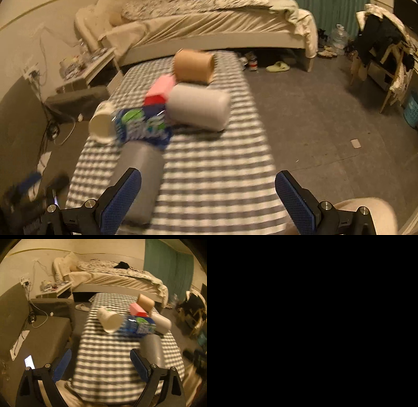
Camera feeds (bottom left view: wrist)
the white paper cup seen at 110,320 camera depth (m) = 0.239
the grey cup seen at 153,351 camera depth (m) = 0.147
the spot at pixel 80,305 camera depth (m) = 1.271
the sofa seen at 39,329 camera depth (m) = 0.520
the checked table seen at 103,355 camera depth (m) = 0.207
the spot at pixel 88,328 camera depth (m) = 0.277
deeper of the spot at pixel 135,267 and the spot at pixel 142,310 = spot at pixel 135,267
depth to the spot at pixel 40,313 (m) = 0.650
